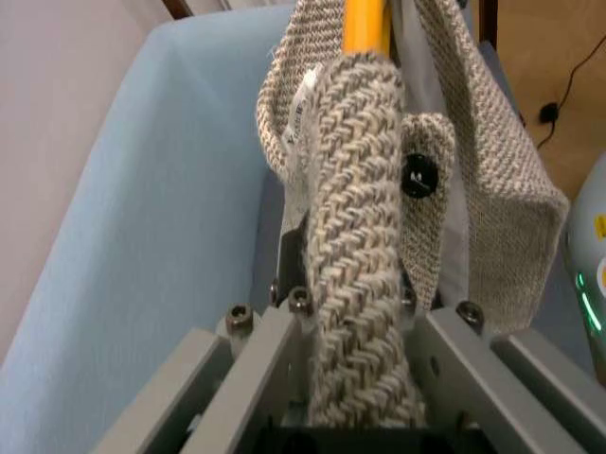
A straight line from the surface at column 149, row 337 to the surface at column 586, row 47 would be 141 cm long.
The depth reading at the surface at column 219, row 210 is 72 cm.
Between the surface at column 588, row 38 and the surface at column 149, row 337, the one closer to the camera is the surface at column 149, row 337.
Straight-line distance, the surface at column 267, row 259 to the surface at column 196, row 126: 29 cm.
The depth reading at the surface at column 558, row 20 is 108 cm.
